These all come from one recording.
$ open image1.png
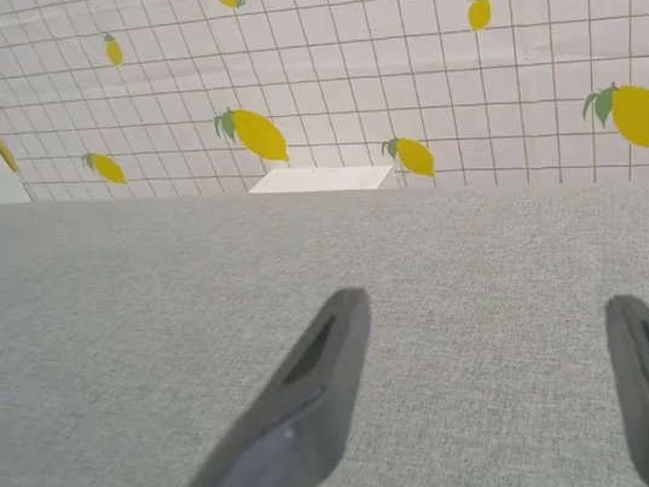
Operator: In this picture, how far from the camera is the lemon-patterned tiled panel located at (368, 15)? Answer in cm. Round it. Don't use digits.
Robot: Eighty-one centimetres
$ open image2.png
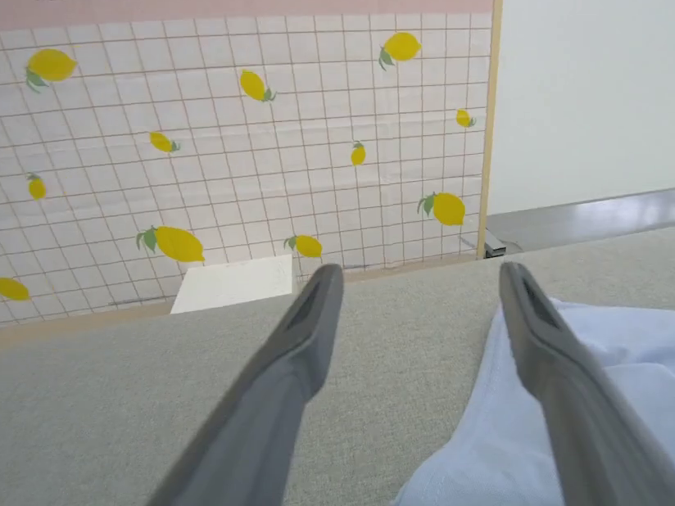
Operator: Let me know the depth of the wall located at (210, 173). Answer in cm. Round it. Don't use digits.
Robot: Eighty-three centimetres
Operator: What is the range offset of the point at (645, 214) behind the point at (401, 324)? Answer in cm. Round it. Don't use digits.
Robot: Eighty-five centimetres
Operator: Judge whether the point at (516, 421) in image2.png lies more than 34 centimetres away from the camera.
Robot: No
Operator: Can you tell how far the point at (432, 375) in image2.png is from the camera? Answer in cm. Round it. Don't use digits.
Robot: Twenty-nine centimetres
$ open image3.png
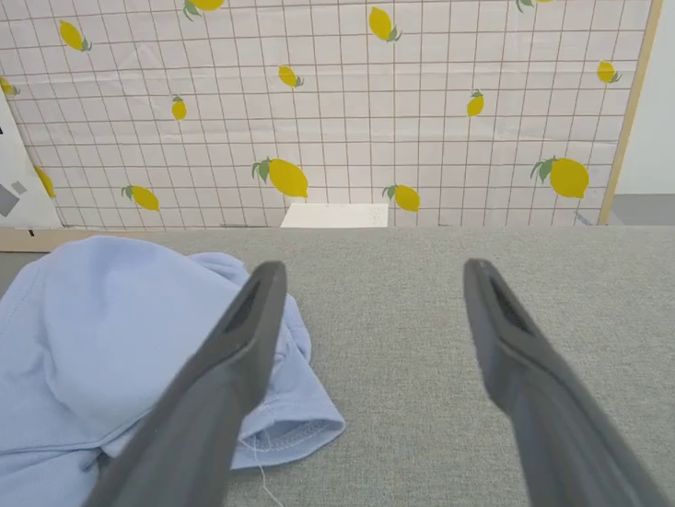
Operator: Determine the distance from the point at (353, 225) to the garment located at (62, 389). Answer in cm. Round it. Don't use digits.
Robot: Seventy-three centimetres
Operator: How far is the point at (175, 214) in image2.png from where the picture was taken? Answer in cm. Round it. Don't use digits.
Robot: Eighty-seven centimetres
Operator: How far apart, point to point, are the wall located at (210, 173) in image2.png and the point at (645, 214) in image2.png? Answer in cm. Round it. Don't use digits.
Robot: One hundred thirty-three centimetres
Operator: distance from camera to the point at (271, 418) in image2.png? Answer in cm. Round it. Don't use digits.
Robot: Seven centimetres
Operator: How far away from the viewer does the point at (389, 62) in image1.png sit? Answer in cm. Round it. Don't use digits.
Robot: Eighty-three centimetres
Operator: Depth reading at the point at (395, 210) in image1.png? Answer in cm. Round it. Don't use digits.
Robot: Thirty-three centimetres
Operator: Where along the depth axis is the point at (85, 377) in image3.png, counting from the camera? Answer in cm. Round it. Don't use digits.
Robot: Twenty-four centimetres
